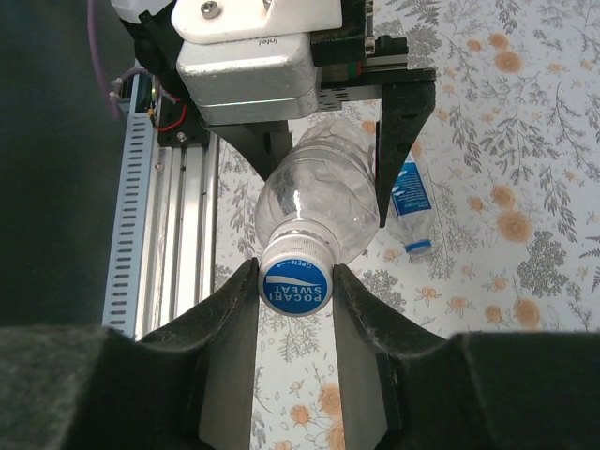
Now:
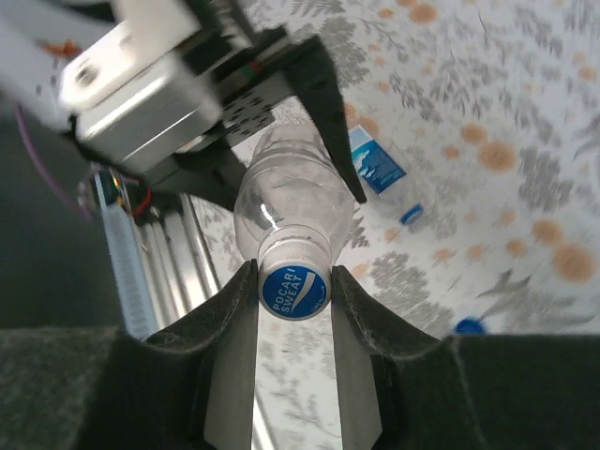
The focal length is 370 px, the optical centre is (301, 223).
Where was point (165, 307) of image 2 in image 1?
[156, 229]
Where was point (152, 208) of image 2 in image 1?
[179, 133]
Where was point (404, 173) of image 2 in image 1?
[429, 207]
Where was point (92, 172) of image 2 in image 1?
[133, 72]
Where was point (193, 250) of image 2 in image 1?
[203, 190]
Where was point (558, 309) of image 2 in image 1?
hidden
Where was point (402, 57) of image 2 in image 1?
[471, 95]
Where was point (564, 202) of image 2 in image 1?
[553, 293]
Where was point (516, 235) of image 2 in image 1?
[498, 304]
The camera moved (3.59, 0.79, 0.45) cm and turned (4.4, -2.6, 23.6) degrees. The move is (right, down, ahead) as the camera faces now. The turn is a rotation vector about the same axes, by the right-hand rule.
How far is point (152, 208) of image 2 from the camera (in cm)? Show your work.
Same point in image 1: (179, 133)
Lens distortion: small
With the camera's turn undone = (179, 133) rotated by (-4.4, 2.6, -23.6) degrees = (179, 214)
Shift in x = 179 - 152 = 27 px
Pixels from centre = 179 - 301 = -122 px
Depth = (focal length × move right - pixels from centre × move ahead) / shift = (370 × 3.59 - (-122) × 0.45) / 27 = (1328.3 - (-54.9)) / 27 = 1383.2 / 27 = 51.2 cm
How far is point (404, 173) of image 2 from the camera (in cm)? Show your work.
Same point in image 1: (429, 207)
Lens distortion: small
With the camera's turn undone = (429, 207) rotated by (-4.4, 2.6, -23.6) degrees = (435, 181)
Shift in x = 435 - 404 = 31 px
Pixels from centre = 435 - 301 = 134 px
Depth = (focal length × move right - pixels from centre × move ahead) / shift = (370 × 3.59 - 134 × 0.45) / 31 = (1328.3 - 60.3) / 31 = 1268 / 31 = 40.9 cm
